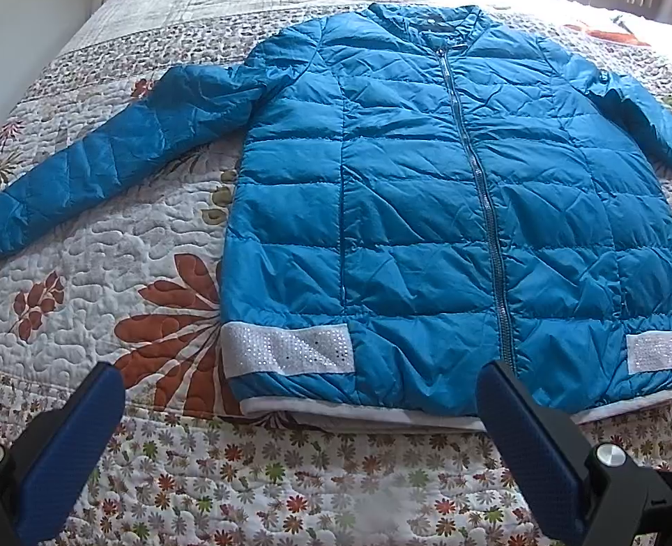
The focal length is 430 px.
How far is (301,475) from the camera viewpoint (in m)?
0.28

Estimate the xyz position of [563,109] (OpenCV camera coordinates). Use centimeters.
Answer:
(28.0, -19.1, 43.9)

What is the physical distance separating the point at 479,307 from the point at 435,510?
0.499 ft

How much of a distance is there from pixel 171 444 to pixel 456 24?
2.075 ft

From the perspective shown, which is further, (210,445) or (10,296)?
(10,296)

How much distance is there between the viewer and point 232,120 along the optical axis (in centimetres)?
43.3

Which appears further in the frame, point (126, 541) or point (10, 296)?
point (10, 296)

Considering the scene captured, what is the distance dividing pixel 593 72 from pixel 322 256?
1.565 feet

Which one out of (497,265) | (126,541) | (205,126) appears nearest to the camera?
(126,541)

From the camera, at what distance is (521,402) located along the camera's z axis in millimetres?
99

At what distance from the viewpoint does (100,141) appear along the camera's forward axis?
44.9 centimetres

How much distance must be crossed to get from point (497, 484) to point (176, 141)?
17.25 inches

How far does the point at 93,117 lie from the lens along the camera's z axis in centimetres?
51.0

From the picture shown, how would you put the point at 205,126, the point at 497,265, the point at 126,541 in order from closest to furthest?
the point at 126,541, the point at 497,265, the point at 205,126

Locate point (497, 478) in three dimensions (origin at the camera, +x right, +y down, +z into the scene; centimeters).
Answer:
(11.7, 14.7, 26.6)

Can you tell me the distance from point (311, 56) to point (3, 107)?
3.913 ft

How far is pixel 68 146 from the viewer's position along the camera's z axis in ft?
1.51

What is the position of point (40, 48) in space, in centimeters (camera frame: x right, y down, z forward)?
(-105.8, -80.6, 111.7)

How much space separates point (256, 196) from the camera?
376 millimetres

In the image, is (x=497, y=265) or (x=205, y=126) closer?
(x=497, y=265)

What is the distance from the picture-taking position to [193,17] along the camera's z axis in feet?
2.10

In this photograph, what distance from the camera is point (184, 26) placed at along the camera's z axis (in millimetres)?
620

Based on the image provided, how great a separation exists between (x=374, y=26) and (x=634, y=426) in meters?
0.56
